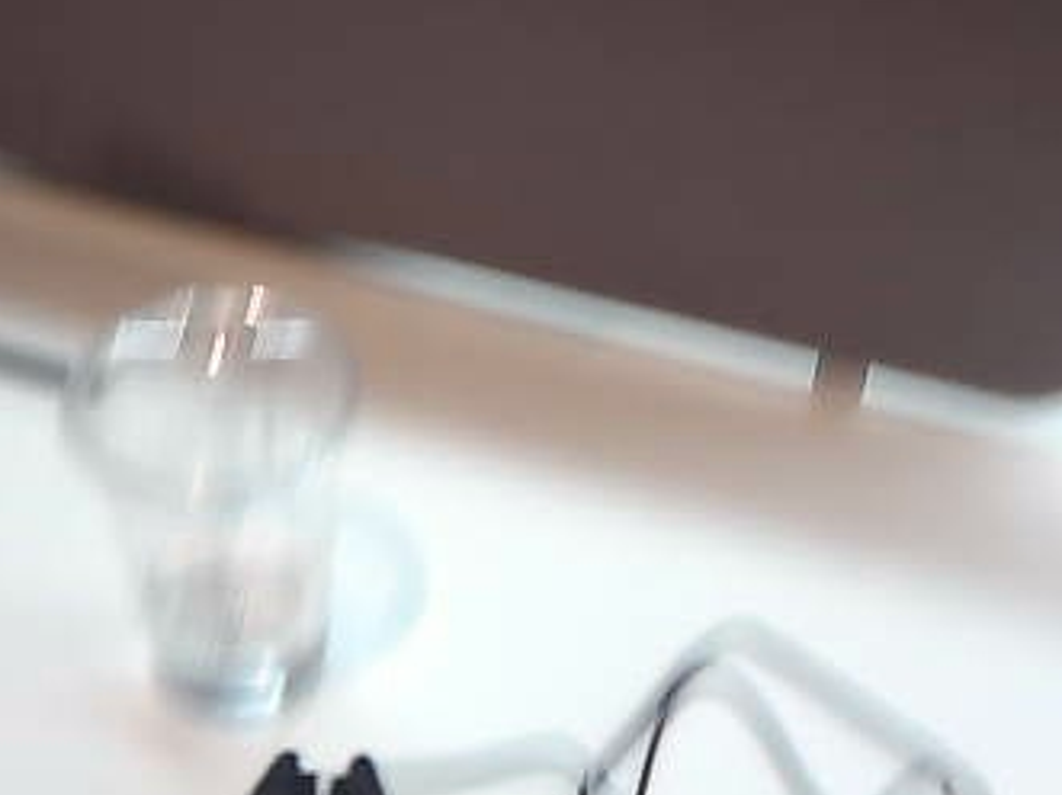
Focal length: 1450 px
[INFO] the cup near (210, 402) overall length: 14.8 cm
